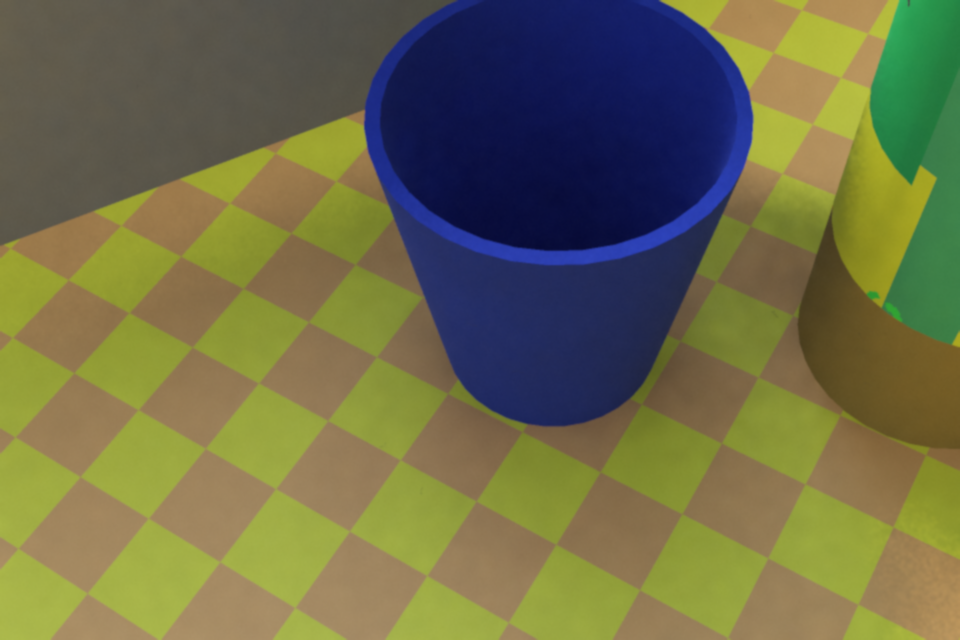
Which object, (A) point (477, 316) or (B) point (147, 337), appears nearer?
(A) point (477, 316)

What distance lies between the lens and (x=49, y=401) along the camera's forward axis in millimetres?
284

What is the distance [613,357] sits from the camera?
0.809 ft

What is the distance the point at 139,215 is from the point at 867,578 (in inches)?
7.86

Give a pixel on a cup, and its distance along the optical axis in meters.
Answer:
[556,174], 0.281 meters

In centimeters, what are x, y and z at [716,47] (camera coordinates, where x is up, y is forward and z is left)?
(5.3, 23.4, -4.6)

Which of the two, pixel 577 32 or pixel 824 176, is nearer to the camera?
pixel 577 32

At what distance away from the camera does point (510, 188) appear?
28.2 centimetres

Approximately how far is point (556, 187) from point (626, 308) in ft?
0.21

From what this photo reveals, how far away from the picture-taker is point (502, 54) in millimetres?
255

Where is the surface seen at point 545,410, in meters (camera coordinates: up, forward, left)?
(-0.020, 0.267, -0.015)

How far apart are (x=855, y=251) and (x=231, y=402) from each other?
0.472 ft

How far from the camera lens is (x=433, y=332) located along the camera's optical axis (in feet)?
0.96

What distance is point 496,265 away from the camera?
210mm

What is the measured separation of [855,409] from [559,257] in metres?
0.10

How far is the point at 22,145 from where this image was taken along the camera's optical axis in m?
0.29

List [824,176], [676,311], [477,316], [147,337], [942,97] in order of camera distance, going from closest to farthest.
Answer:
[942,97], [477,316], [676,311], [147,337], [824,176]

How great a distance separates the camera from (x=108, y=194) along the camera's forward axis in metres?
0.32
